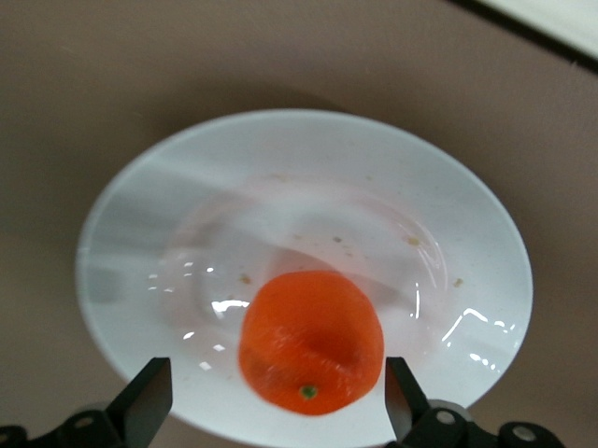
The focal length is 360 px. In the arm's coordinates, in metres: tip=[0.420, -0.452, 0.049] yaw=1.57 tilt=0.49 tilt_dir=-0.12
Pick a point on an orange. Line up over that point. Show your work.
Orange: pixel (310, 341)
Spot straight below the gripper: (280, 358)
Error right in the image ≈ 0.014 m
Error up in the image ≈ 0.007 m
Image right, in the arm's axes = (cos(yaw), sin(yaw)) = (cos(1.57), sin(1.57)) = (0.001, 1.000)
Image up, in the arm's axes = (-sin(yaw), cos(yaw)) = (-1.000, 0.001)
Move = error right × image right + error up × image up = 0.014 × (0.001, 1.000) + 0.007 × (-1.000, 0.001) = (-0.007, 0.014) m
Target = tip + move = (0.420, -0.452) + (-0.007, 0.014) = (0.413, -0.438) m
Length of the move = √((-0.007)² + 0.014²) = 0.016 m
Lined up before moving (within 0.02 m)? 0.016 < 0.02, so yes
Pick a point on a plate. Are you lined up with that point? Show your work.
Plate: pixel (132, 215)
Spot straight below the gripper: (280, 358)
Error right in the image ≈ -0.074 m
Error up in the image ≈ 0.053 m
Image right, in the arm's axes = (cos(yaw), sin(yaw)) = (cos(1.57), sin(1.57)) = (0.001, 1.000)
Image up, in the arm's axes = (-sin(yaw), cos(yaw)) = (-1.000, 0.001)
Move = error right × image right + error up × image up = -0.074 × (0.001, 1.000) + 0.053 × (-1.000, 0.001) = (-0.053, -0.074) m
Target = tip + move = (0.420, -0.452) + (-0.053, -0.074) = (0.367, -0.526) m
Length of the move = √((-0.053)² + (-0.074)²) = 0.091 m
Lined up (within 0.02 m)? 0.091 ≥ 0.02, so no
